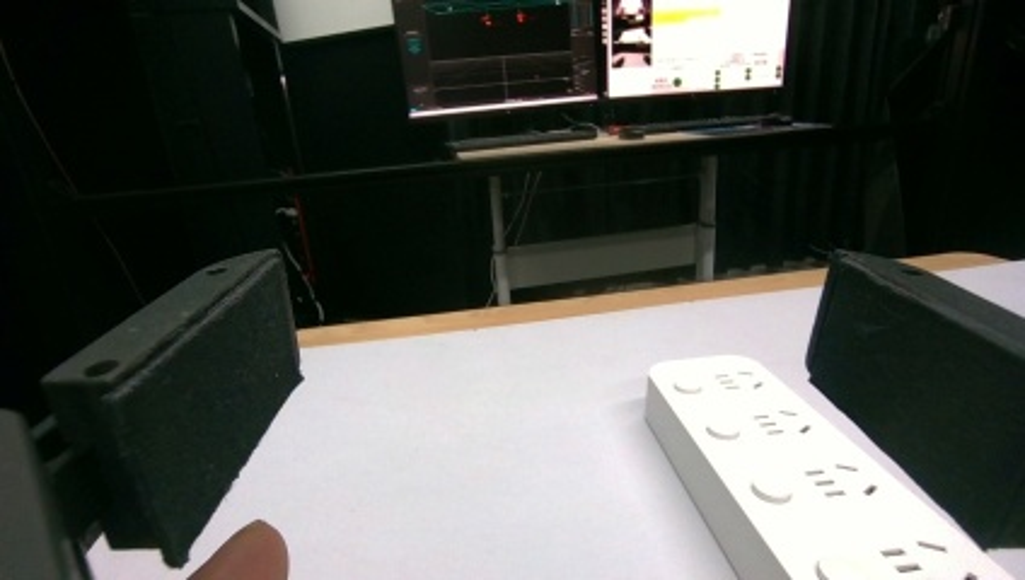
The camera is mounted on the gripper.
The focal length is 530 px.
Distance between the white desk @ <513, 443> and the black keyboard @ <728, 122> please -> My estimate is 1691 mm.
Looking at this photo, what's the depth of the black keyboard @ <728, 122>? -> Depth: 1706 mm.
